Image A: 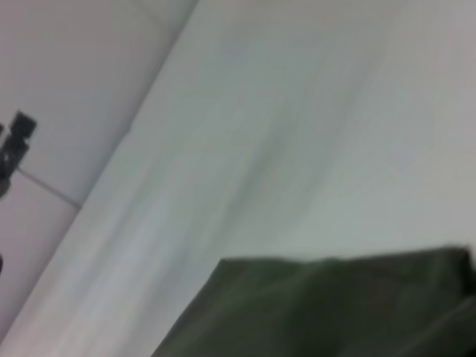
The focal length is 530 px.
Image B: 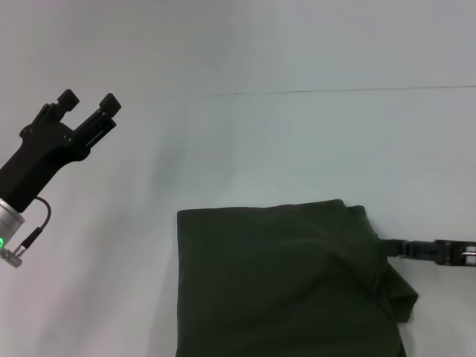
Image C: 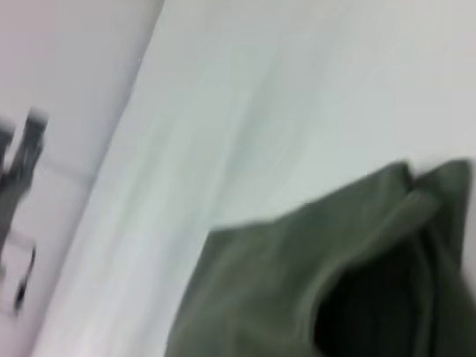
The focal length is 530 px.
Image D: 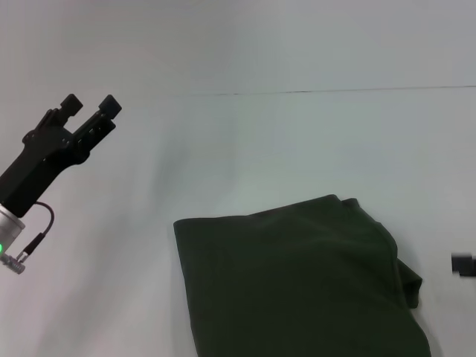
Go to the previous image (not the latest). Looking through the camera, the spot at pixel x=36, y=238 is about ninety-five centimetres away.
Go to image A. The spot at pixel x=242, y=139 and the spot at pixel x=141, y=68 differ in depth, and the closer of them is the spot at pixel x=242, y=139.
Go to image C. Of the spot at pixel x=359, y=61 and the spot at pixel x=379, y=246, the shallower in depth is the spot at pixel x=379, y=246.
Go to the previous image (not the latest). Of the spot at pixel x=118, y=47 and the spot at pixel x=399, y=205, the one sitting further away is the spot at pixel x=118, y=47.
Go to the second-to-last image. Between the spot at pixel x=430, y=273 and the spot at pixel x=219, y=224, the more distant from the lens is the spot at pixel x=219, y=224.
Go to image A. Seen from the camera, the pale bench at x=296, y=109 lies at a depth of fifty-two centimetres.
